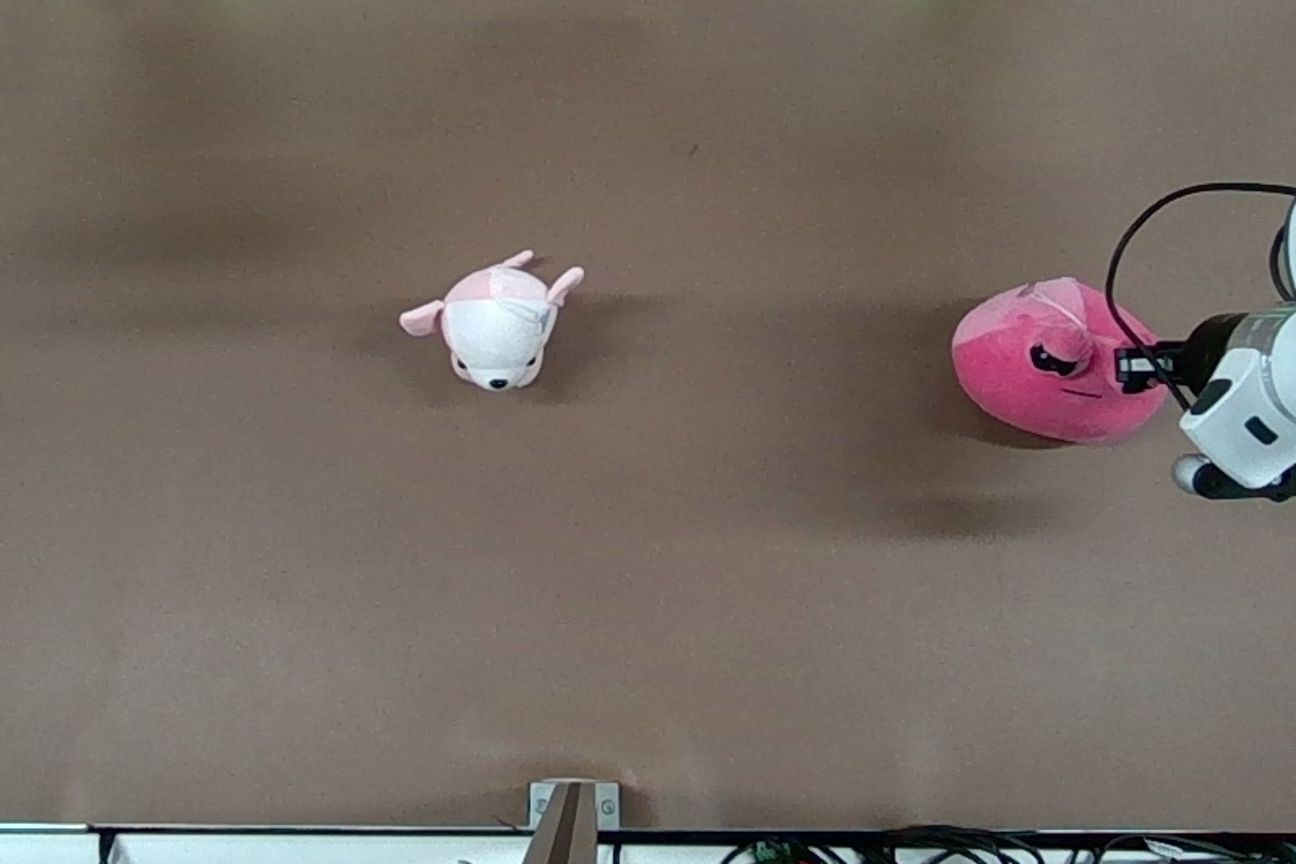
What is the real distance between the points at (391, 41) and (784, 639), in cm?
78.4
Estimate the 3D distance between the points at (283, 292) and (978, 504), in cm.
74.7
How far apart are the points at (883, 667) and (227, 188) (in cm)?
84.0
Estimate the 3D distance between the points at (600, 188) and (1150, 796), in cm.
77.7
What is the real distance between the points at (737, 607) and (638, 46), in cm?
62.9
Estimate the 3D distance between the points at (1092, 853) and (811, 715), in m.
0.27
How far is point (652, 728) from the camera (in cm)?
98.1
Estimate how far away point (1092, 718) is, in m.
0.98
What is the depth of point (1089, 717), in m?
0.98
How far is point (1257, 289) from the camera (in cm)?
112.6
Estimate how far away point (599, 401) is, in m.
1.10
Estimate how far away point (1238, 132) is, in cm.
119.0
